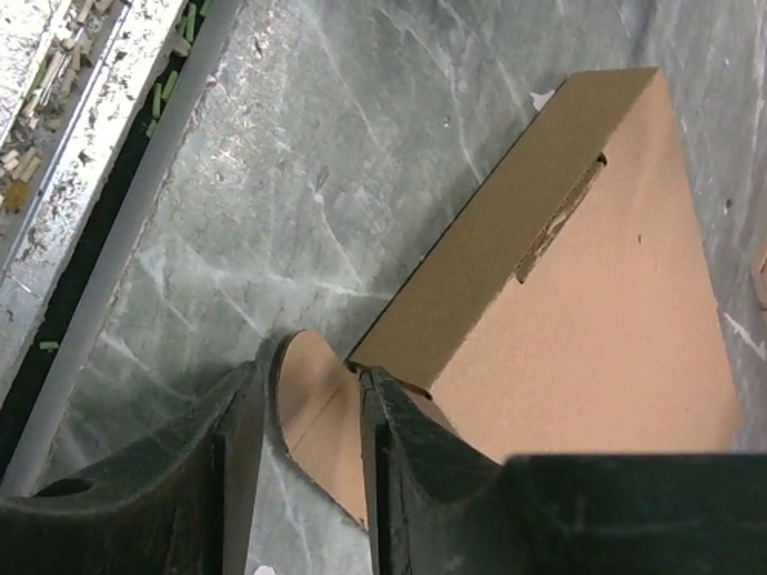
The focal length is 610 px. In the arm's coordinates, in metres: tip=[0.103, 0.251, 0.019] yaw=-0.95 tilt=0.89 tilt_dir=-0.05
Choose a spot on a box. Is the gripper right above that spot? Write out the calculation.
Box: pixel (554, 328)
Spot straight below the gripper: (301, 360)
Offset right in the picture ≈ 0.069 m
Offset up in the picture ≈ 0.004 m
Picture right, in the arm's axes = (cos(yaw), sin(yaw)) = (cos(-0.95), sin(-0.95)) = (0.582, -0.813)
Picture up, in the arm's axes = (-sin(yaw), cos(yaw)) = (0.813, 0.582)
Move = offset right * picture right + offset up * picture up = 0.069 * (0.582, -0.813) + 0.004 * (0.813, 0.582) = (0.043, -0.054) m
Target = tip + move = (0.103, 0.251) + (0.043, -0.054) = (0.146, 0.197) m
Distance to move = sqrt(0.043^2 + (-0.054)^2) = 0.069 m
Lined up (within 0.02 m)? 0.069 >= 0.02, so no
